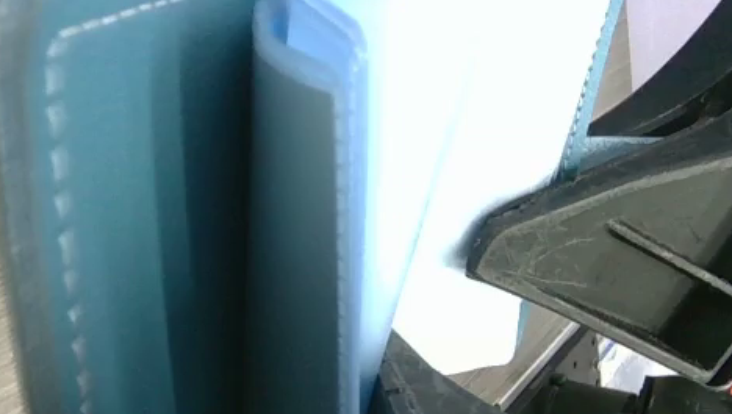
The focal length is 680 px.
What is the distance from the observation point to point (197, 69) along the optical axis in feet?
0.253

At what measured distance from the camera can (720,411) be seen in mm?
453

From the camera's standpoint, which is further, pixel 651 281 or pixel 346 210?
pixel 651 281

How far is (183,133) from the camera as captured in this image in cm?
7.6

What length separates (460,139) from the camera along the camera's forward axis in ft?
0.461

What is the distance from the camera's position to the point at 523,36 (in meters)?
0.134

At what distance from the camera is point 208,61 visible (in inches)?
3.10

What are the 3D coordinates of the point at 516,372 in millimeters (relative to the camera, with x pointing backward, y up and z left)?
(-513, -124, -111)

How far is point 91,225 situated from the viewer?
0.062m

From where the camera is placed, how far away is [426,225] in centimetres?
14.6

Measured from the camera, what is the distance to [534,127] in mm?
150

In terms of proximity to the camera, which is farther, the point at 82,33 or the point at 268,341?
the point at 268,341

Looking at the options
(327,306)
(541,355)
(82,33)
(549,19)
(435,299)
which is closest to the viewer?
(82,33)

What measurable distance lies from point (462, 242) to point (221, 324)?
0.250ft

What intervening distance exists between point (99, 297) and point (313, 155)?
0.027 metres

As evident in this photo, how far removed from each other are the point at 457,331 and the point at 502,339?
1.6 cm

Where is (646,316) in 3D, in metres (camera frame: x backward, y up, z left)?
(-0.178, -0.028, -0.071)

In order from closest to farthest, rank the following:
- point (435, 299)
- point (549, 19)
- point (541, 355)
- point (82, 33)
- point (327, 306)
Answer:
point (82, 33), point (327, 306), point (549, 19), point (435, 299), point (541, 355)

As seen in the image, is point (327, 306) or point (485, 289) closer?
point (327, 306)

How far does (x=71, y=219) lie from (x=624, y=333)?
14.8 centimetres

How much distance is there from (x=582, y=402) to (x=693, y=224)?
379 millimetres

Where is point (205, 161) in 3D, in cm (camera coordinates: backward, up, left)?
(-8.1, 0.5, 2.0)
